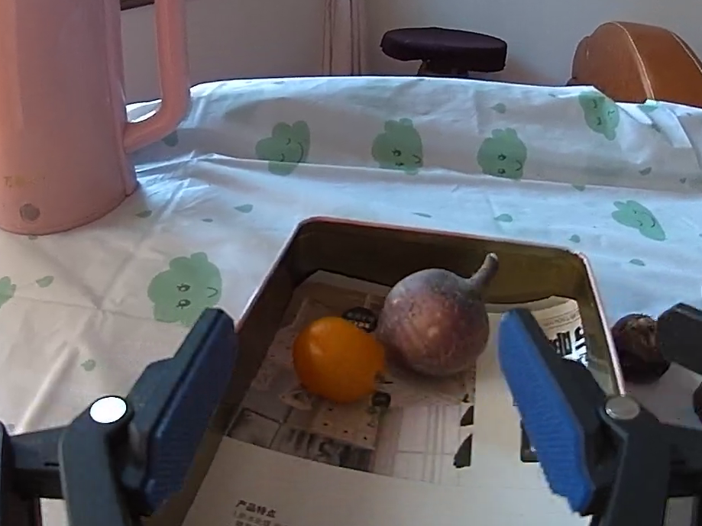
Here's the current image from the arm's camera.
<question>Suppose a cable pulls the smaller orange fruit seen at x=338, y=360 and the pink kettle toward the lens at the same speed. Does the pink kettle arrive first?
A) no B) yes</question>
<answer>A</answer>
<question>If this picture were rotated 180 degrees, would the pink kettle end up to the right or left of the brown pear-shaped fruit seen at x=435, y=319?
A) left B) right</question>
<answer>B</answer>
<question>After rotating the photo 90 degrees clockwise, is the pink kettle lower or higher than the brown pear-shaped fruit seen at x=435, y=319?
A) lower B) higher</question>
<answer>B</answer>
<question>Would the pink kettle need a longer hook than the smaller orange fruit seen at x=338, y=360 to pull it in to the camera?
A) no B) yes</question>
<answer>B</answer>
